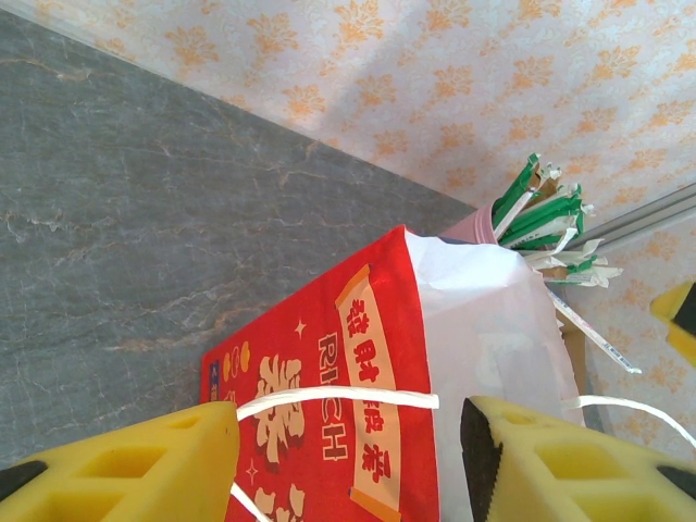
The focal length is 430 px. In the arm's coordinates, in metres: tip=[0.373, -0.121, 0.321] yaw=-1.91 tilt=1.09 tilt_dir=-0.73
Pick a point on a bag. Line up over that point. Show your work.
Bag: pixel (370, 327)
Going straight down, the gripper lands at: (108, 476)
Error right in the image ≈ 0.055 m
Error up in the image ≈ 0.051 m
Image right, in the arm's axes = (cos(yaw), sin(yaw)) = (cos(-1.91), sin(-1.91)) = (-0.333, -0.943)
Image up, in the arm's axes = (-sin(yaw), cos(yaw)) = (0.943, -0.333)
Move = error right × image right + error up × image up = 0.055 × (-0.333, -0.943) + 0.051 × (0.943, -0.333) = (0.030, -0.069) m
Goal = tip + move = (0.373, -0.121) + (0.030, -0.069) = (0.403, -0.190) m
Length of the move = √(0.030² + (-0.069)²) = 0.075 m
Lined up to begin with (within 0.02 m)? 0.075 ≥ 0.02, so no
